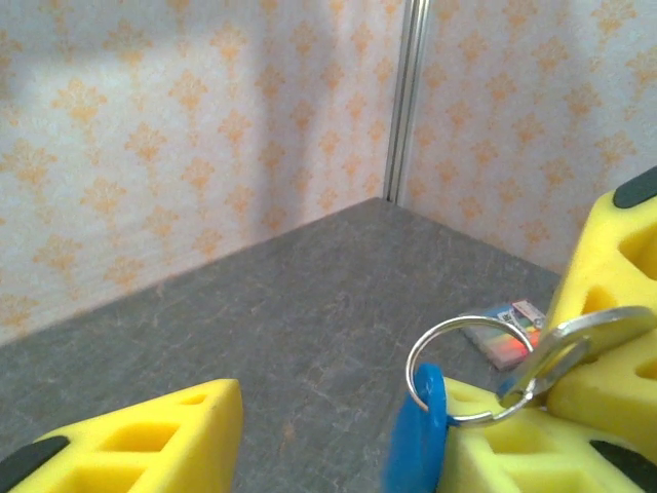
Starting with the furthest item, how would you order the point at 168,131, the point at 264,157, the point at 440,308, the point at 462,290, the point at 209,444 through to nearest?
the point at 264,157 → the point at 462,290 → the point at 440,308 → the point at 168,131 → the point at 209,444

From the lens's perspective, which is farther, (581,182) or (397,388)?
(581,182)

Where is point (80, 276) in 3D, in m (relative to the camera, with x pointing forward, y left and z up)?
(0.571, 0.346, -0.042)

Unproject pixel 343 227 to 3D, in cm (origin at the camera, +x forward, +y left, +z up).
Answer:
(83.8, -4.1, 4.1)

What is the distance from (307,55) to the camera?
2.259 ft

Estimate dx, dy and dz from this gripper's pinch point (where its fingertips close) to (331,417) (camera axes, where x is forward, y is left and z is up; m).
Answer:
(0.360, -0.007, -0.157)

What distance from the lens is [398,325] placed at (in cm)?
59.0

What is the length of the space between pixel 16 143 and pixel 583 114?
820 mm

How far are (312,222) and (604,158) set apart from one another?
0.532 metres

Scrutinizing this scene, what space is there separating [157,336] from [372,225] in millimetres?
478

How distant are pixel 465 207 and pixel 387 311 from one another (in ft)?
1.279

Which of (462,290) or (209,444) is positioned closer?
(209,444)

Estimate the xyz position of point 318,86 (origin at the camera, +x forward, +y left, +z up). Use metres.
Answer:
(0.733, 0.009, 0.292)

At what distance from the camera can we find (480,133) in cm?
80.3

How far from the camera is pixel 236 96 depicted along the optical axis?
0.630 meters

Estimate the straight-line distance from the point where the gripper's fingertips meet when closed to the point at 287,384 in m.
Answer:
0.419

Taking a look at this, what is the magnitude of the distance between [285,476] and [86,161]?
1.478ft

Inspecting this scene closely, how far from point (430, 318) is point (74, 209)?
52.1cm

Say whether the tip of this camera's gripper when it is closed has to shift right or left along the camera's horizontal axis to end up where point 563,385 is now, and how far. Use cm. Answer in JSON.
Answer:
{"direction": "right", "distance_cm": 3.8}

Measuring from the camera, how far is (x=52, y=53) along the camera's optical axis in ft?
1.491

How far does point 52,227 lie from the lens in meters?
0.523

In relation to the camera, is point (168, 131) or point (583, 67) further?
point (583, 67)

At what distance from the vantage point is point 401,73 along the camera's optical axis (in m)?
0.855

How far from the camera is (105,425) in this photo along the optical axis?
7.0 cm

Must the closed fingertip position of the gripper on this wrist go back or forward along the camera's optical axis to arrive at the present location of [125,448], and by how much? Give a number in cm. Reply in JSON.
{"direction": "back", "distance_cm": 2.1}

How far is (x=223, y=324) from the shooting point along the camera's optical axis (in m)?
0.576

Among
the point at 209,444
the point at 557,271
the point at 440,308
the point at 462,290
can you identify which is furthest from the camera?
the point at 557,271
